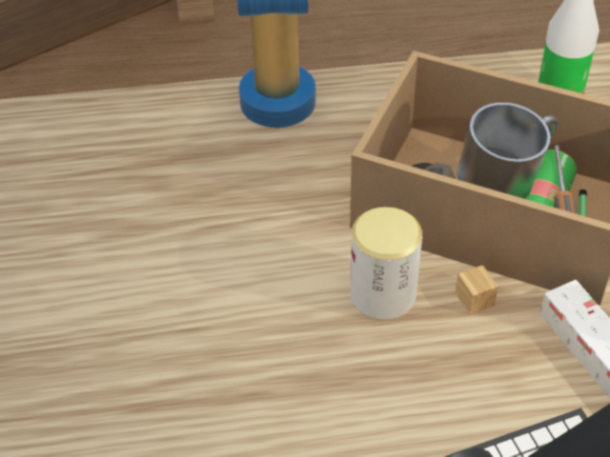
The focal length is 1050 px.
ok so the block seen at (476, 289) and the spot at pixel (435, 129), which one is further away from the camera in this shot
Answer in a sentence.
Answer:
Looking at the block seen at (476, 289) and the spot at pixel (435, 129), the one further back is the spot at pixel (435, 129).
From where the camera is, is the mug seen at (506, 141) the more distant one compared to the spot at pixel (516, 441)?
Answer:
yes
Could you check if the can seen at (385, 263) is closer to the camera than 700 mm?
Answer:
no
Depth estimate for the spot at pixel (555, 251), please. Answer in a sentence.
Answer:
Judging by eye, the spot at pixel (555, 251) is 1141 mm from the camera.
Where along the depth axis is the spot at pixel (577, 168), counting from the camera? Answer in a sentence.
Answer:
The distance between the camera and the spot at pixel (577, 168) comes out to 1301 mm.
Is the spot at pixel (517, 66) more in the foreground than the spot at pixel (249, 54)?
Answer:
yes
